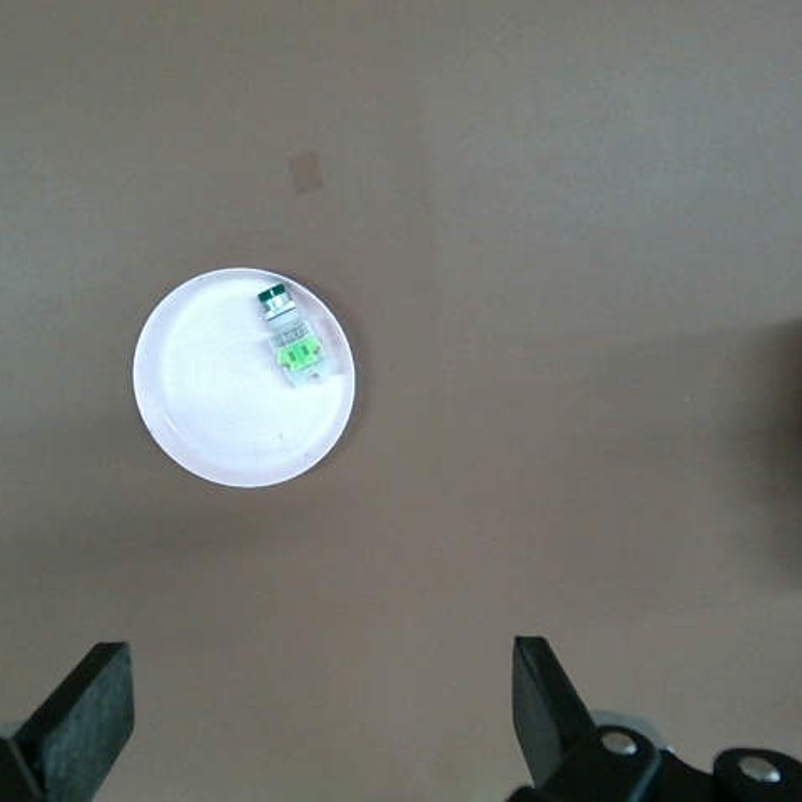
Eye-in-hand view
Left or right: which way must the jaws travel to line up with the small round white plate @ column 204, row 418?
left

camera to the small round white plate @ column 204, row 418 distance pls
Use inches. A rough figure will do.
22

